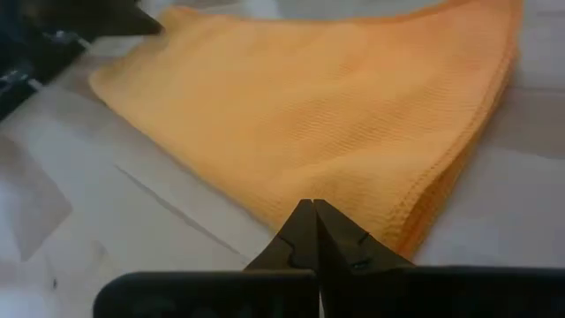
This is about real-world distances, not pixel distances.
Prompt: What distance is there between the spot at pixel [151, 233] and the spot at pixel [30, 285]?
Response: 0.096 meters

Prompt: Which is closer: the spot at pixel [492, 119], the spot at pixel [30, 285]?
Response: the spot at pixel [492, 119]

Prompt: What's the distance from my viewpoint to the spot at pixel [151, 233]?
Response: 0.159 meters

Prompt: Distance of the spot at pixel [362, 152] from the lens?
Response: 0.128 meters

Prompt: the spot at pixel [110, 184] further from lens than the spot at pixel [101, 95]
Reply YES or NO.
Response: NO

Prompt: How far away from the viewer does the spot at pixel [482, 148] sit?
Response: 0.109 meters

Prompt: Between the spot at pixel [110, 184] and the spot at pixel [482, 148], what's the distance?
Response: 0.224 meters

